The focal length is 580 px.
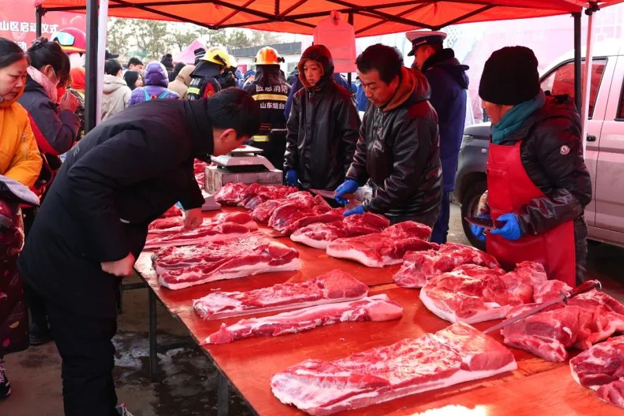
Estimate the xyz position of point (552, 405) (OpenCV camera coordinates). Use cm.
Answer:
(76, 62, 186)

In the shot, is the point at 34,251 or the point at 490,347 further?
the point at 34,251

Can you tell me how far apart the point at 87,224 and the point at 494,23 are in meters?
11.0

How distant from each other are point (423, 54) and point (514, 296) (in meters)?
4.27

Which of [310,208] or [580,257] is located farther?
[310,208]

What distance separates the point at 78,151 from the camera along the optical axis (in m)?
2.58

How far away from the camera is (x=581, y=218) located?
332 cm

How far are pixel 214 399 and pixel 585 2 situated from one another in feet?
16.0

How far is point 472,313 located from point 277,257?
3.62 ft

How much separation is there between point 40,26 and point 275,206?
475 cm

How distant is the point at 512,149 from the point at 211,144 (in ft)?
5.37

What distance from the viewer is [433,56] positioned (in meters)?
6.21

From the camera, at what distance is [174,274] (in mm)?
2917

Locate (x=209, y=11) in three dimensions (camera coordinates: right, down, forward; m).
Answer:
(-1.32, -2.54, 7.37)

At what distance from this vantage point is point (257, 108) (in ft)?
8.59

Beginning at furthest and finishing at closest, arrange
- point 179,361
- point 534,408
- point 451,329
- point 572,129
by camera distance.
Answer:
point 179,361 → point 572,129 → point 451,329 → point 534,408

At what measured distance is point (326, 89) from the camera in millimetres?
5556

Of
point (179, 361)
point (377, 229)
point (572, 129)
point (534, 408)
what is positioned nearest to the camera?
point (534, 408)

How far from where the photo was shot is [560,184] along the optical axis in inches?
121

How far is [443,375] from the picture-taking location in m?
1.97

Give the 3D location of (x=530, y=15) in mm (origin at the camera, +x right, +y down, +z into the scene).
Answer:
(2544, -2241, 6707)

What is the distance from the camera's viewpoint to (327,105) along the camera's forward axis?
5517 millimetres
